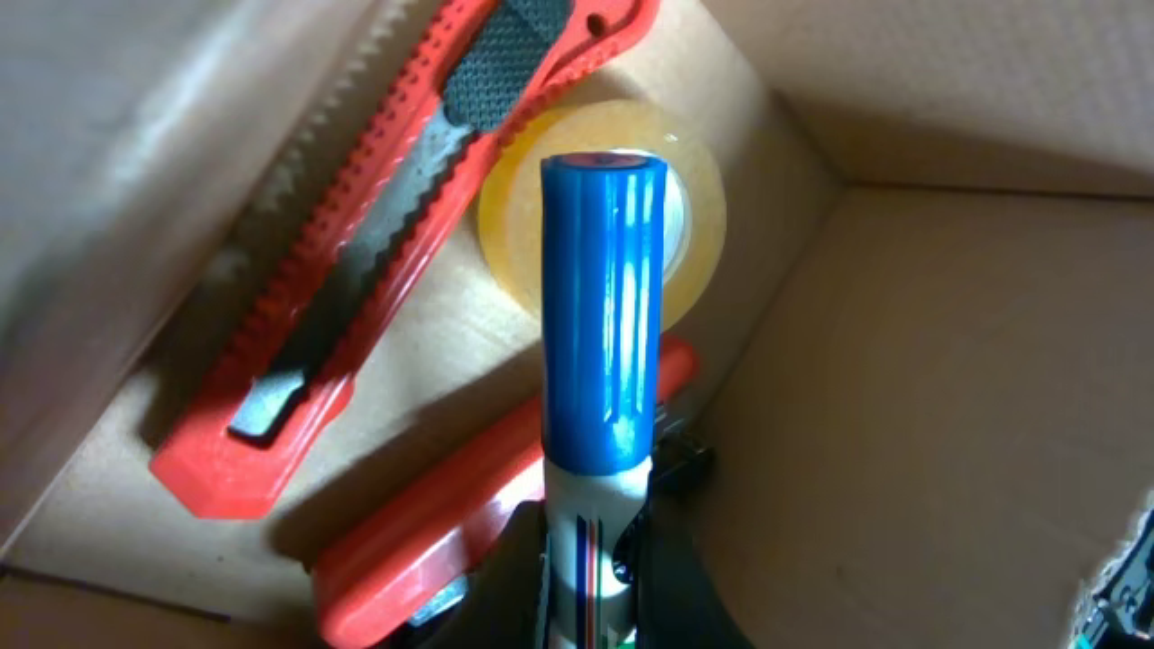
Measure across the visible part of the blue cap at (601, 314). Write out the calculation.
True size ≈ 1.5 cm
Edge pixels: (543, 314), (660, 314)
Size in pixels = 660 − 543 = 117 px
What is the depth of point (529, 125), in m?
0.123
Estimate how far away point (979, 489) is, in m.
0.115
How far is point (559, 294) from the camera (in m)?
0.071
